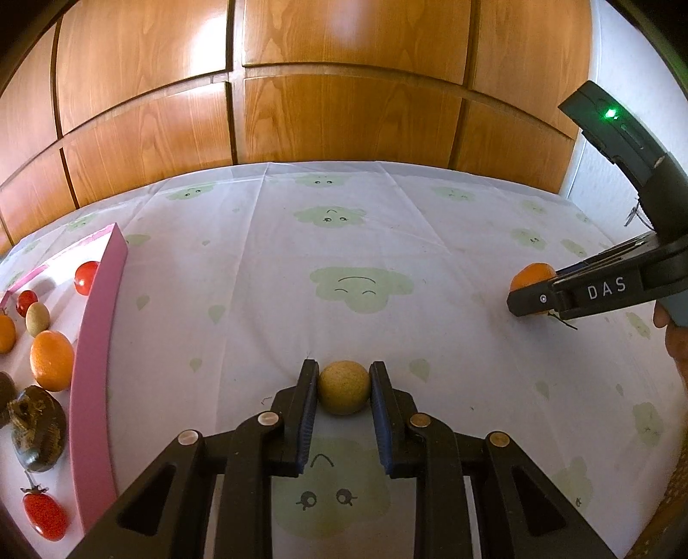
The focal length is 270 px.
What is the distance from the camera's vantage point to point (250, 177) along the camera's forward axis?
0.983 feet

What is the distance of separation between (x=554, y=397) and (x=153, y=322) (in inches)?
9.89

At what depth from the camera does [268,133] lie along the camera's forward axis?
1.108ft

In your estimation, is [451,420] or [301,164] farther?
[301,164]

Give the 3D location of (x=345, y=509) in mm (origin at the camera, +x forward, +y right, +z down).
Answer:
(78, 1, 81)

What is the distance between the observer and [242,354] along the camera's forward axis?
0.416ft

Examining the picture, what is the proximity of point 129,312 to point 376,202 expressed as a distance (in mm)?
247

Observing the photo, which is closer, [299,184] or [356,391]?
[356,391]

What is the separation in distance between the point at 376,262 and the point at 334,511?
0.524 feet

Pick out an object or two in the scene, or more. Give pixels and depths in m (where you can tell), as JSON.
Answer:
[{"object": "red tomato", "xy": [45, 514]}, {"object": "pink-walled tray", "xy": [93, 344]}, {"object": "dark fruit", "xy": [39, 430]}, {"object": "small tan round fruit", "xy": [344, 387], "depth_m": 0.103}, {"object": "mandarin", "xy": [531, 275], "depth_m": 0.149}]

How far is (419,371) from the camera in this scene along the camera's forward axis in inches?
5.05

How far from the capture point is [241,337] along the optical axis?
134mm

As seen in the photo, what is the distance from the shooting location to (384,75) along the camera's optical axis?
11.51 inches

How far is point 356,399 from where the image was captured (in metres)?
0.10

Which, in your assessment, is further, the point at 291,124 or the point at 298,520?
the point at 291,124

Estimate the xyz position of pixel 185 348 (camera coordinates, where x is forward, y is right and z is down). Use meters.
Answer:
(0.124, -0.085, 0.026)

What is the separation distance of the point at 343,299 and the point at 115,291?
168 mm

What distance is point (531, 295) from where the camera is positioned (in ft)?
0.45
